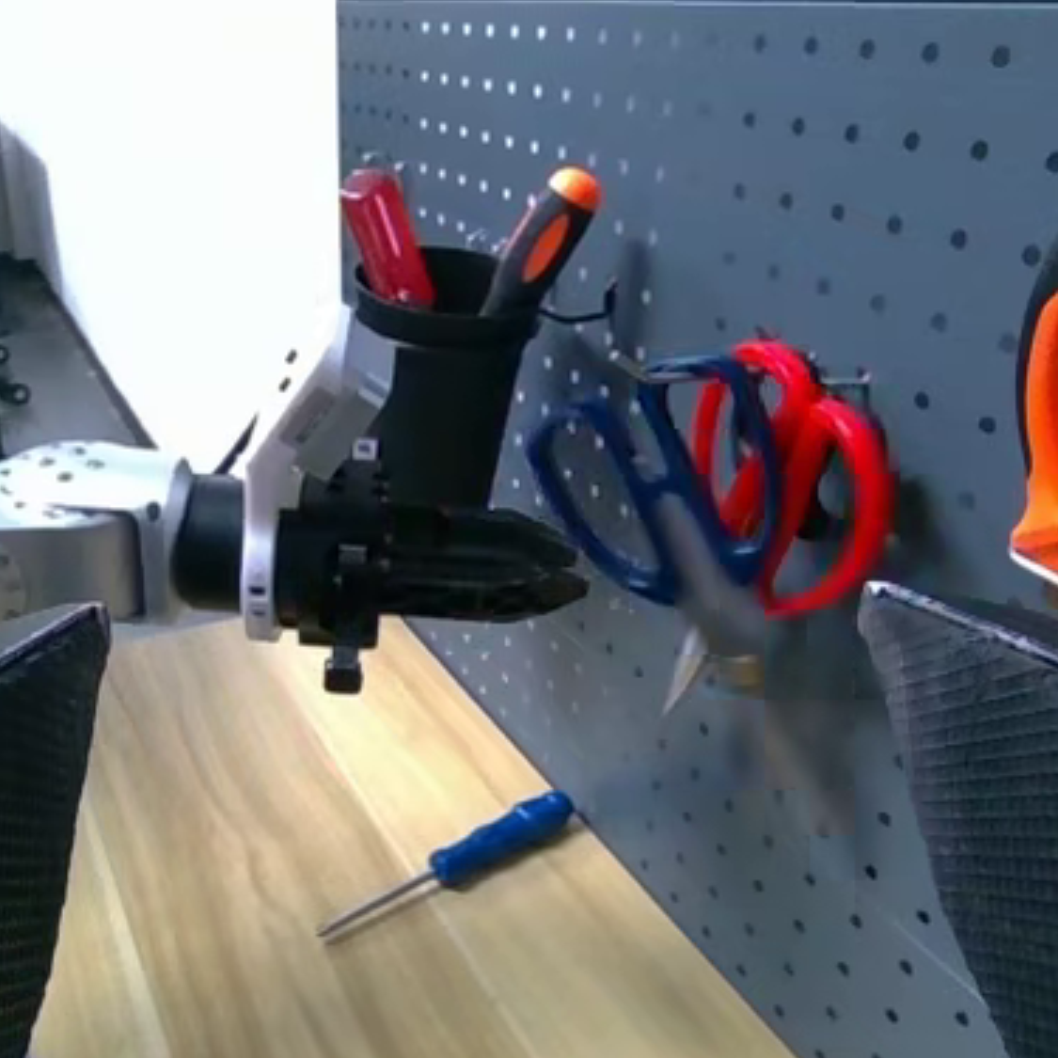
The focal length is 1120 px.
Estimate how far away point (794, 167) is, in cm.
36.9
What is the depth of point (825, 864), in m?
0.437
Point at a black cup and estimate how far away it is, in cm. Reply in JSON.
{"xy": [438, 430], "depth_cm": 48.0}
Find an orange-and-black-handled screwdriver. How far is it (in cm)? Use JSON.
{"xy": [557, 218], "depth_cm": 43.0}
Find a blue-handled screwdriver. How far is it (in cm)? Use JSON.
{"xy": [537, 819], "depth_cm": 57.5}
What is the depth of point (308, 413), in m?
0.349
